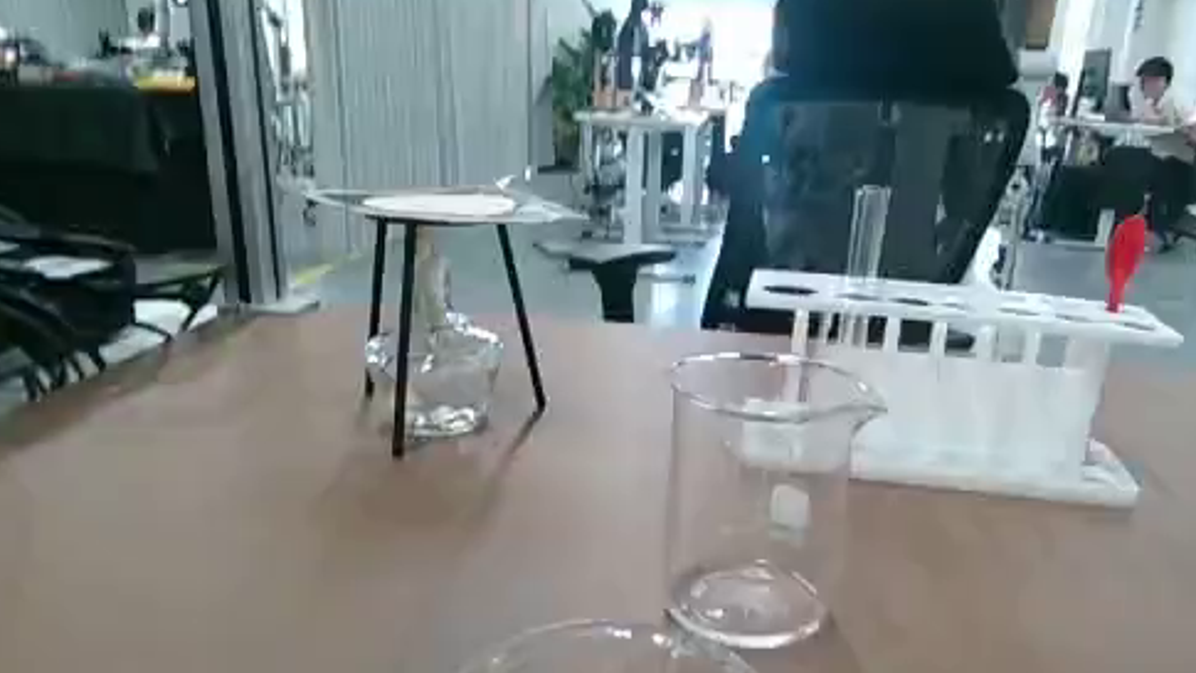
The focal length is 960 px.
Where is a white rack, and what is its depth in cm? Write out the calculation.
Pixel: (992, 417)
Opposite edges: (946, 485), (968, 287)
Size in the image = √((968 - 946)² + (485 - 287)²) = 199 px
Actual size ≈ 11.0 cm
Distance from the camera = focal length × actual size / size in the image = 960 × 11.0 / 199 = 53.1 cm
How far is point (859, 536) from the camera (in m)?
0.46
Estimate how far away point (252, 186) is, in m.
0.76
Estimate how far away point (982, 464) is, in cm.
54.0
